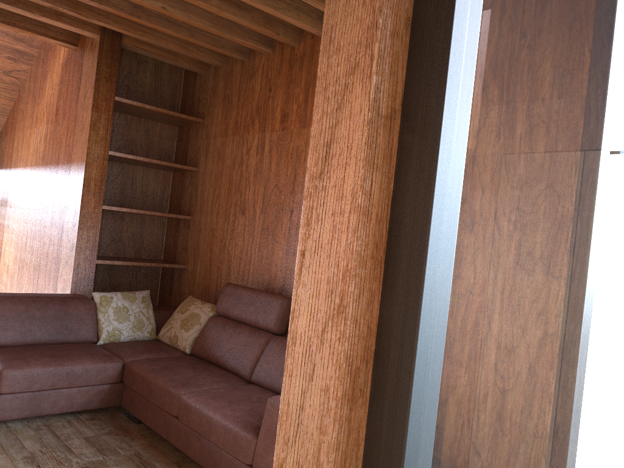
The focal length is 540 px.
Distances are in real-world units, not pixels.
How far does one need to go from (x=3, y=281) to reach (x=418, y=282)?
526 centimetres

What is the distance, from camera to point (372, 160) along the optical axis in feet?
2.05

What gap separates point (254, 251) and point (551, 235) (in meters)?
3.10

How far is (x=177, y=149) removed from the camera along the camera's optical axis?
4465 millimetres

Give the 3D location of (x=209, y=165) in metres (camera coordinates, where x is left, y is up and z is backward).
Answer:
(0.84, 0.54, -4.07)

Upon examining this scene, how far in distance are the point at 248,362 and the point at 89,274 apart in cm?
149

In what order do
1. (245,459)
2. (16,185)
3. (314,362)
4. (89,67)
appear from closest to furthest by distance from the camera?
(314,362) < (245,459) < (89,67) < (16,185)

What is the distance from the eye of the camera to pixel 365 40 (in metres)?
0.63

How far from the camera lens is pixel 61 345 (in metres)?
3.14

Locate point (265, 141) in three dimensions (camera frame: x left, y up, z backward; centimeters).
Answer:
(36, 63, -357)

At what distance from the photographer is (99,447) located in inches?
100

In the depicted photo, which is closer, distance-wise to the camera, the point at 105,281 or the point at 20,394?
the point at 20,394

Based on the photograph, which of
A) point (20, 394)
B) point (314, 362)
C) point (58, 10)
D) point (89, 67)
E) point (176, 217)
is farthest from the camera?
point (176, 217)

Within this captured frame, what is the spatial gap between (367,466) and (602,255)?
36 centimetres

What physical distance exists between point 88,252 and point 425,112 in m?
3.50

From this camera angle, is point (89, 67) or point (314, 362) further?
point (89, 67)

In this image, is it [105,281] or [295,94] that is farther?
[105,281]

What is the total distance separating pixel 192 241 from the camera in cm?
415

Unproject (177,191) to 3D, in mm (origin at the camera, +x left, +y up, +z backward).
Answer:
(1167, 370, -4403)

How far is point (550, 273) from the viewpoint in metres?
0.53

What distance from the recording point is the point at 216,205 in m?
3.95

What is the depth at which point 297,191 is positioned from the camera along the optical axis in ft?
10.8

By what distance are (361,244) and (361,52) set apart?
23 cm
